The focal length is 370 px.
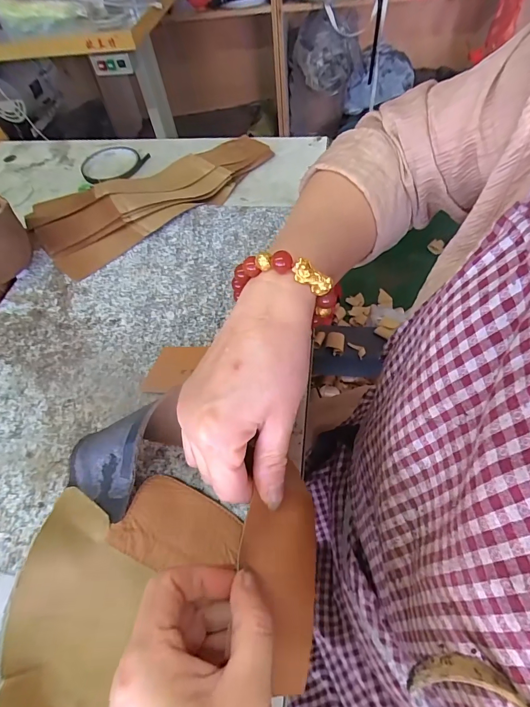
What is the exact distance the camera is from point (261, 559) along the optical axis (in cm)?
21.1

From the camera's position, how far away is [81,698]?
7.81 inches

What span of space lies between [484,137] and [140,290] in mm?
307

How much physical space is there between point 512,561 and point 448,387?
0.251 ft

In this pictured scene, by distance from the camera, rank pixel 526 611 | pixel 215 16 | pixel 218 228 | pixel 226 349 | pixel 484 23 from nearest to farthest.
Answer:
1. pixel 526 611
2. pixel 226 349
3. pixel 218 228
4. pixel 215 16
5. pixel 484 23

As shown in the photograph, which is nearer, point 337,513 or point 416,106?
point 416,106

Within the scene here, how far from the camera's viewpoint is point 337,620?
37.0 cm

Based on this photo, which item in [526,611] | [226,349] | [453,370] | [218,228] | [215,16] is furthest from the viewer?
[215,16]

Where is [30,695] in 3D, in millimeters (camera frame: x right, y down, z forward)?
(-120, 176, 190)

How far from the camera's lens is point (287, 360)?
0.19 meters

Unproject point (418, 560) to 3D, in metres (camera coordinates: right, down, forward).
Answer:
(0.079, 0.107, 0.190)

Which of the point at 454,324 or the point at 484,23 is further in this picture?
the point at 484,23

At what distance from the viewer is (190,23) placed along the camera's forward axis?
149.6 cm

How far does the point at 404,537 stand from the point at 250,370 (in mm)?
130

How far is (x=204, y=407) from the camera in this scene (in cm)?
18.8

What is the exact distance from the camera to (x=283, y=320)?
0.640 feet

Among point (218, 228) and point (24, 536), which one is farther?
point (218, 228)

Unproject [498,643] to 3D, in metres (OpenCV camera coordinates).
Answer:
(0.082, 0.102, 0.129)

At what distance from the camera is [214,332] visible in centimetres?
34.1

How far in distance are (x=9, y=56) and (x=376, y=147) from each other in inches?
51.67

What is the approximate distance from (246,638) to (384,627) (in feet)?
0.56

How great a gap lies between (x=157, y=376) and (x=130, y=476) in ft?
0.32

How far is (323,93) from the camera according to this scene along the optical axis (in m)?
1.66
